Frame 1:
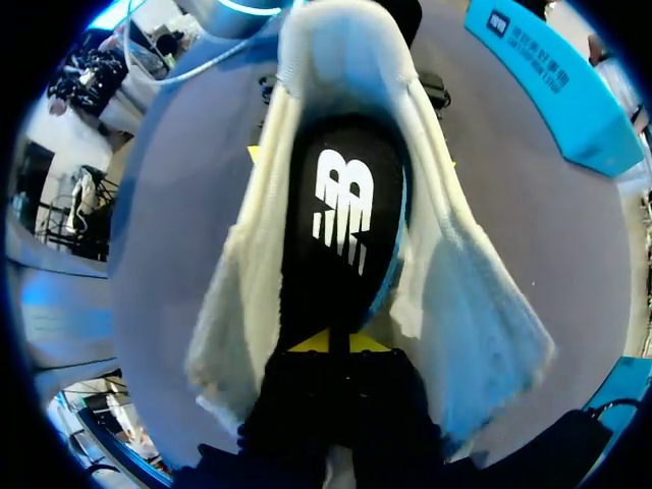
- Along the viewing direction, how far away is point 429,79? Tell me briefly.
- Estimated at 103 mm.
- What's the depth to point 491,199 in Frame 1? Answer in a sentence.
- Its depth is about 144 mm.
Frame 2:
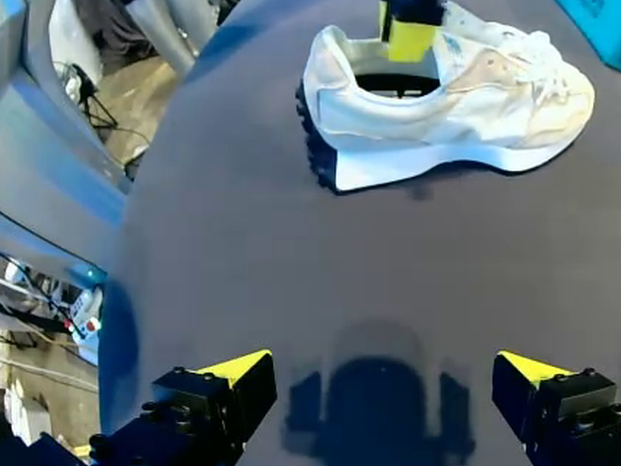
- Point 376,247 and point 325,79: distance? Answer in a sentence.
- I'd say 128 mm.
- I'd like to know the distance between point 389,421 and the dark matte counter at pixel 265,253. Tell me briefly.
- Straight line: 159 mm.
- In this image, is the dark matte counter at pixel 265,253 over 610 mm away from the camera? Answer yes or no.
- No.
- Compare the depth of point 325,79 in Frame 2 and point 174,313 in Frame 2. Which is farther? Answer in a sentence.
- Point 174,313 in Frame 2 is further away.
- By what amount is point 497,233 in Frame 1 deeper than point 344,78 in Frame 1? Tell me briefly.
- Close to 67 mm.
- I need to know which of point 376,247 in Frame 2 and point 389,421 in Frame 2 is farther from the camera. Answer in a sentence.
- Point 376,247 in Frame 2 is deeper.
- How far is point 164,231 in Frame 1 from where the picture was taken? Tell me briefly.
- Depth: 160 mm.
